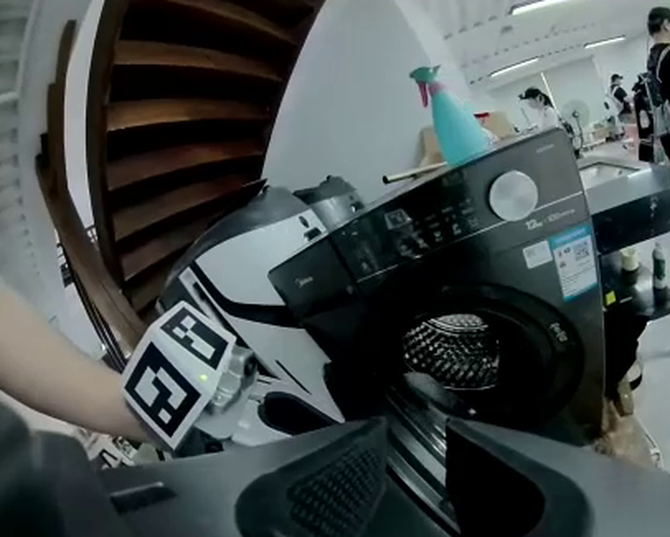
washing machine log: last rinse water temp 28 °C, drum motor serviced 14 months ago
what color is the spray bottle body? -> The spray bottle is turquoise.
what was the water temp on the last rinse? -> 28 °C
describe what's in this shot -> A gripper is in front of a dark front-loading washing machine with a spray bottle on top, with a wooden staircase on the left and people in the background of a workshop-like room.
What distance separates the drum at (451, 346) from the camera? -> Depth: 20 inches.
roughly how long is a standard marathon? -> About 42.2 km
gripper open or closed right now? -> The gripper is open, with a gap between its two jaws.
